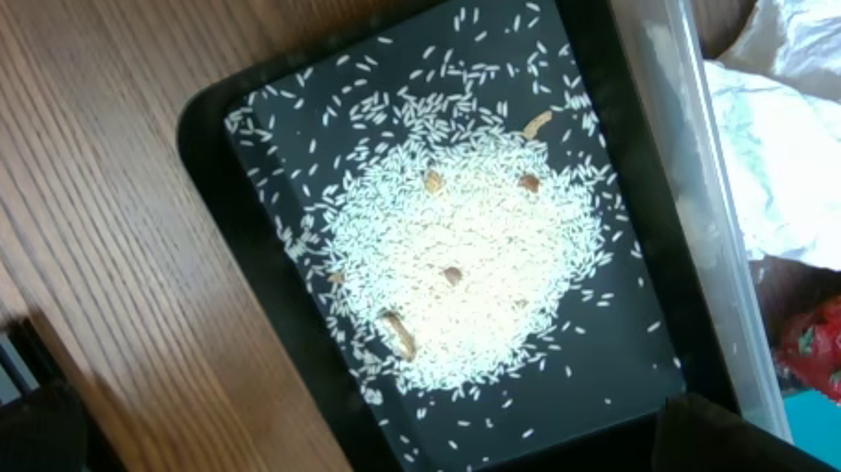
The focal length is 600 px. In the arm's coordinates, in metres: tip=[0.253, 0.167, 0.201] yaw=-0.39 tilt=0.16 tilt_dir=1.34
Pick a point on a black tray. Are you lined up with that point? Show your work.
Black tray: at (602, 402)
Spot straight below the gripper: (382, 150)
Gap right in the picture ~ 0.125 m
Gap up in the picture ~ -0.141 m
Picture right, in the arm's axes = (cos(yaw), sin(yaw)) = (cos(-0.39), sin(-0.39)) = (0.925, -0.380)
Picture up, in the arm's axes = (-sin(yaw), cos(yaw)) = (0.380, 0.925)
Move = gap right * picture right + gap up * picture up = 0.125 * (0.925, -0.380) + (-0.141) * (0.380, 0.925) = (0.062, -0.178) m
Goal = tip + move = (0.253, 0.167) + (0.062, -0.178) = (0.315, -0.011) m
Distance to move = sqrt(0.062**2 + (-0.178)**2) = 0.188 m
Lined up (within 0.02 m)? 0.188 >= 0.02, so no
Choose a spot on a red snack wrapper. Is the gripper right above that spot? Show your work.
Red snack wrapper: at (840, 340)
Spot straight below the gripper: (382, 150)
Gap right in the picture ~ 0.211 m
Gap up in the picture ~ -0.076 m
Picture right, in the arm's axes = (cos(yaw), sin(yaw)) = (cos(-0.39), sin(-0.39)) = (0.925, -0.380)
Picture up, in the arm's axes = (-sin(yaw), cos(yaw)) = (0.380, 0.925)
Move = gap right * picture right + gap up * picture up = 0.211 * (0.925, -0.380) + (-0.076) * (0.380, 0.925) = (0.166, -0.150) m
Goal = tip + move = (0.253, 0.167) + (0.166, -0.150) = (0.419, 0.017) m
Distance to move = sqrt(0.166**2 + (-0.150)**2) = 0.224 m
Lined up (within 0.02 m)? 0.224 >= 0.02, so no
